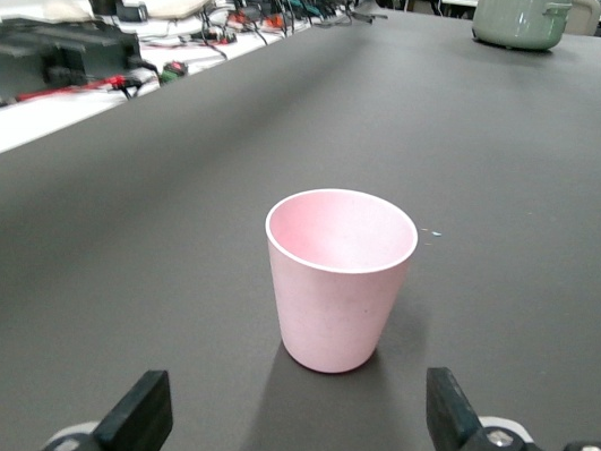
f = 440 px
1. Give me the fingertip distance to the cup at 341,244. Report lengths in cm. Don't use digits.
eleven centimetres
